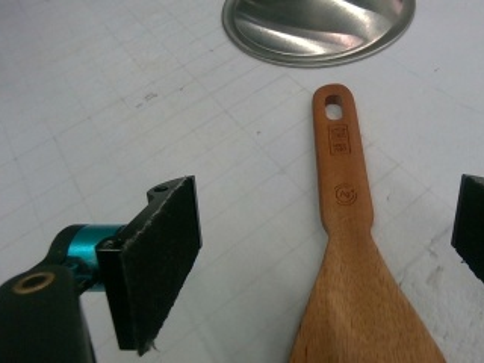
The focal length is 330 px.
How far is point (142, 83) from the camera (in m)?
0.227
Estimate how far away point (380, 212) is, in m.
0.162
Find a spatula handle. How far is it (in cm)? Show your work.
Position in the image: (344, 188)
Opposite edges: (317, 162), (362, 155)
Span in the image = √((362 - 317)² + (162 - 155)²) = 46 px
True span ≈ 2.3 cm
Distance from the camera = focal length × true span / span in the image = 330 × 2.3 / 46 = 16.5 cm
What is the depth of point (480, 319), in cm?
13.3
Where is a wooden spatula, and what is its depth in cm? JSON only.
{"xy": [362, 325], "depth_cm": 13.1}
